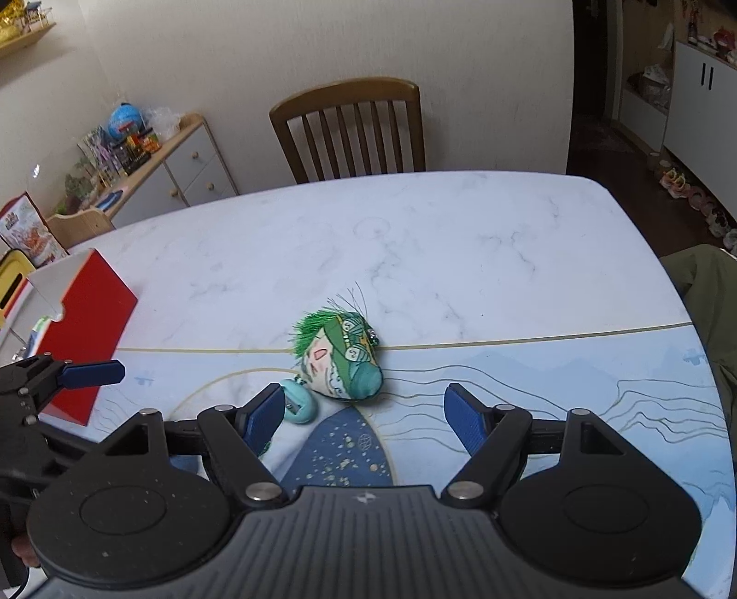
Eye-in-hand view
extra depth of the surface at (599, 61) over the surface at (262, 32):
94.2 cm
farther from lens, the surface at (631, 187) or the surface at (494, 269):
the surface at (631, 187)
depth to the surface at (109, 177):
82.2 cm
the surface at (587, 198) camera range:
38.1 cm
